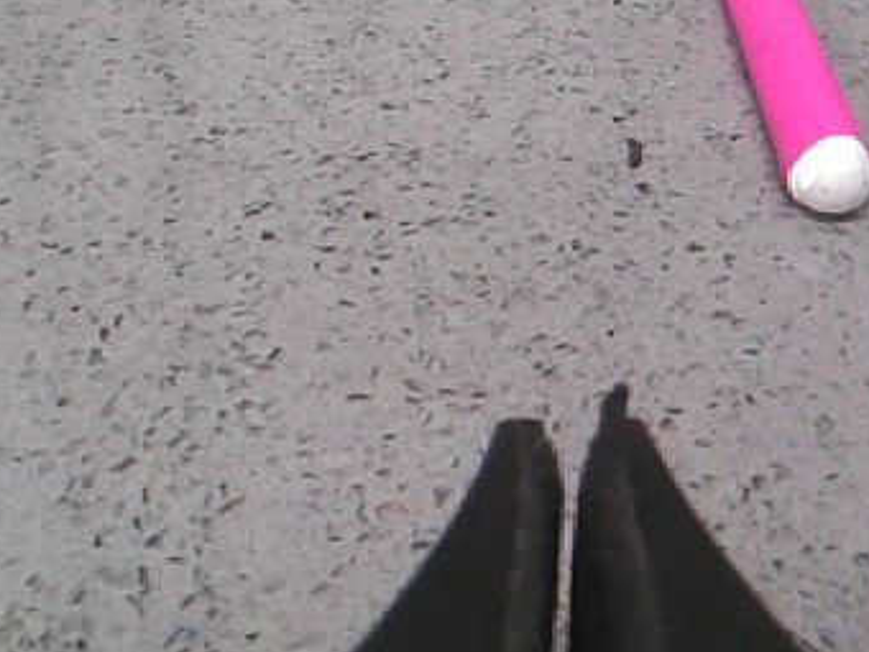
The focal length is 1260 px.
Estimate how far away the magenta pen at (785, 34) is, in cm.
24.5
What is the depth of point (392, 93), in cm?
24.7
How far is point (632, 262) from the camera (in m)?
0.21
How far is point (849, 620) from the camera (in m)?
0.16
